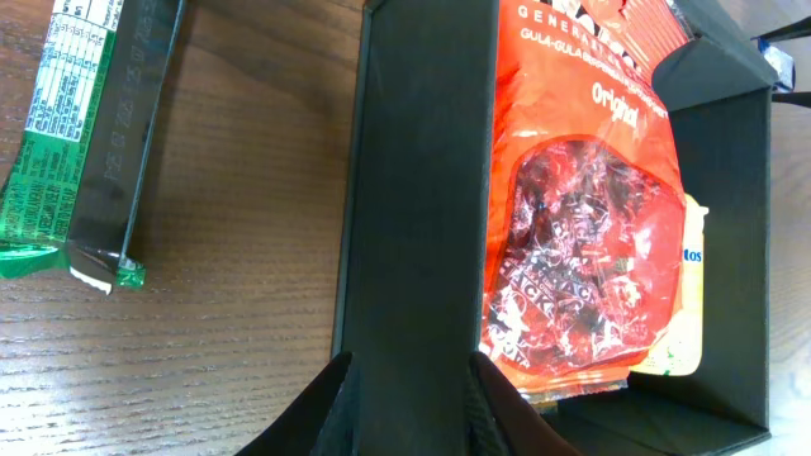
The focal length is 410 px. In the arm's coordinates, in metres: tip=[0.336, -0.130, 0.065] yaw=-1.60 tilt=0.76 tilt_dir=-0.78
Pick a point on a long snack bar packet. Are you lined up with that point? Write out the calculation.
Long snack bar packet: at (71, 188)
Where the gripper would land if lowered vertically: (298, 326)
Offset right in the image ≈ -0.070 m
Offset up in the image ≈ 0.044 m
Image right, in the arm's axes = (cos(yaw), sin(yaw)) = (cos(-1.60), sin(-1.60)) = (-0.029, -1.000)
Image up, in the arm's axes = (-sin(yaw), cos(yaw)) = (1.000, -0.029)
Move = offset right × image right + offset up × image up = -0.070 × (-0.029, -1.000) + 0.044 × (1.000, -0.029) = (0.046, 0.069) m
New position = tip + move = (0.336, -0.130) + (0.046, 0.069) = (0.382, -0.061) m
Distance to move = √(0.046² + 0.069²) = 0.083 m
Lined up (within 0.02 m)? 0.083 ≥ 0.02, so no
